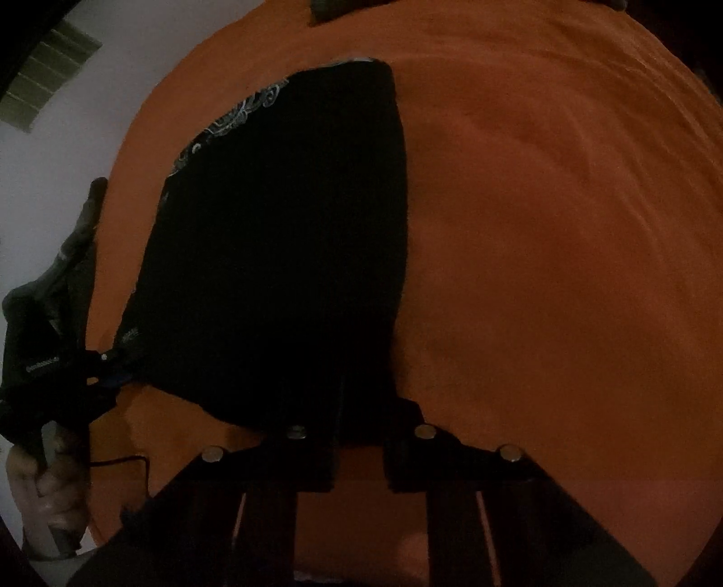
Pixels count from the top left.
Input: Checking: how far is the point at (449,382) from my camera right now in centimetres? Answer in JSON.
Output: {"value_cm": 13.1}
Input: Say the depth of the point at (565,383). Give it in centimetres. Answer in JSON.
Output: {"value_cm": 11.2}
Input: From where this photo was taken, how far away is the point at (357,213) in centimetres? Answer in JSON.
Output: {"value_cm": 14.5}
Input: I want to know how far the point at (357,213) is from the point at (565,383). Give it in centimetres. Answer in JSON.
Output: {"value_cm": 14.5}
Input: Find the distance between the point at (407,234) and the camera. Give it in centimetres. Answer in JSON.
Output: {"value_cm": 14.6}
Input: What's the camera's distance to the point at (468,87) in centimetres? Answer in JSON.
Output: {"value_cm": 15.0}
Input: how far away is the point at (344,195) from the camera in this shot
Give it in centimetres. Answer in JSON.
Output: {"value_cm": 14.7}
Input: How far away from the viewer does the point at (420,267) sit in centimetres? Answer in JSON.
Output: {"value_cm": 14.2}
